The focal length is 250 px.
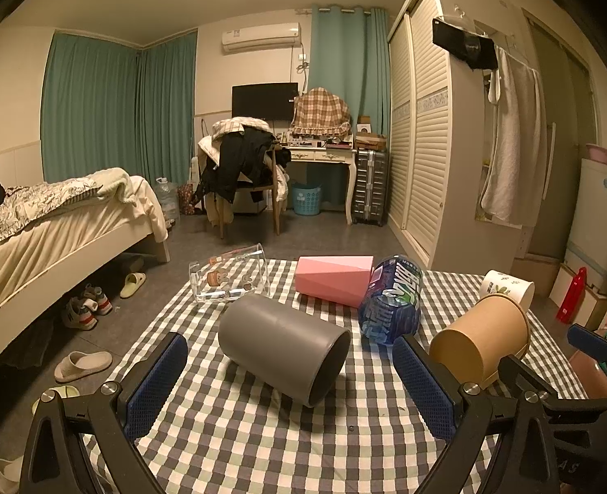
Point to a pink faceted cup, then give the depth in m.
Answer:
(333, 278), 0.300 m

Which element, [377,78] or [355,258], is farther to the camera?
[377,78]

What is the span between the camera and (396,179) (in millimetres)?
2188

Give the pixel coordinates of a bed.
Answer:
(54, 229)

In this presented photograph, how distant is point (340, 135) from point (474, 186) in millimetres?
1561

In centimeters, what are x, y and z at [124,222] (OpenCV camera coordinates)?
(-92.8, -14.5, 106.5)

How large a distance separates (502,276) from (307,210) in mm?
2321

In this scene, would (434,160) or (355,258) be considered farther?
(434,160)

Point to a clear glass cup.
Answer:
(231, 276)

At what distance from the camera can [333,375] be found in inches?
8.04

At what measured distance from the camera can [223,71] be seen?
2.317m

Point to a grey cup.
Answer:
(284, 348)

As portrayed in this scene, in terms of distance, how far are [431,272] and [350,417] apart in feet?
1.050

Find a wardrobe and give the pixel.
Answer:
(425, 148)

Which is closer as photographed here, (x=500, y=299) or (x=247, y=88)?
(x=500, y=299)

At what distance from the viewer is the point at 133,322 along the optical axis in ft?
3.052

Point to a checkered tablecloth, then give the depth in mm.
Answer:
(282, 454), 133 mm

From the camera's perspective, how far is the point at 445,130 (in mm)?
1144

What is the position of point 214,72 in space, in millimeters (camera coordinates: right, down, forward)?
(-1018, -2103, 2335)

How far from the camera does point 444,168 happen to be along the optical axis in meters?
1.180

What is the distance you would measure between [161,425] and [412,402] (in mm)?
216

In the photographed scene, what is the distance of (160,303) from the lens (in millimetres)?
1087

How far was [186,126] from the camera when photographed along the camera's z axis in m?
2.647
